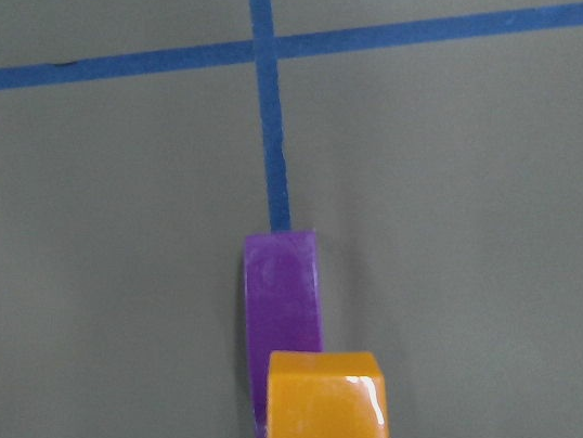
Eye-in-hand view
the camera and the orange trapezoid at pixel <324, 419> more than 30 cm apart? Yes or no?
Answer:
No.
the camera and pixel <319, 131> more than 16 cm apart? Yes or no?
Answer:
Yes.
the camera and pixel <567, 206> more than 50 cm apart? Yes or no?
Answer:
No.
the camera and pixel <127, 232> more than 10 cm apart? Yes or no?
Answer:
Yes.
the camera and pixel <14, 187> more than 20 cm apart? Yes or no?
Answer:
Yes.
the camera and pixel <362, 126> more than 37 cm apart? Yes or no?
Answer:
No.
